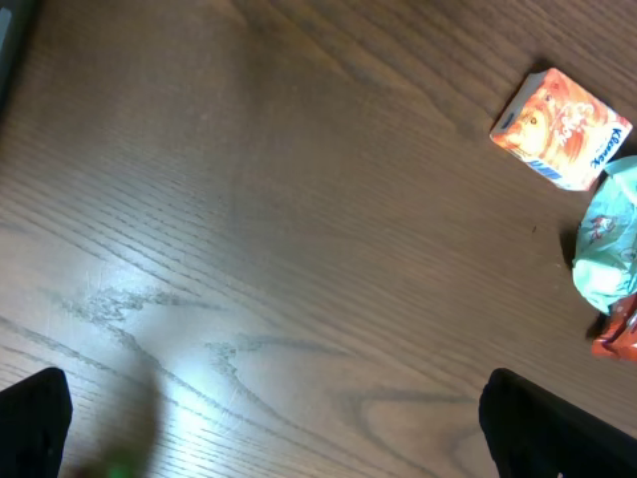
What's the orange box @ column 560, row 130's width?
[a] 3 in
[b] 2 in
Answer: a
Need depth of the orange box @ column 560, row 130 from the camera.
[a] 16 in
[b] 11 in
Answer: b
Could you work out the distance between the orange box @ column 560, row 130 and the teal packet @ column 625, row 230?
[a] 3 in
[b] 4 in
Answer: b
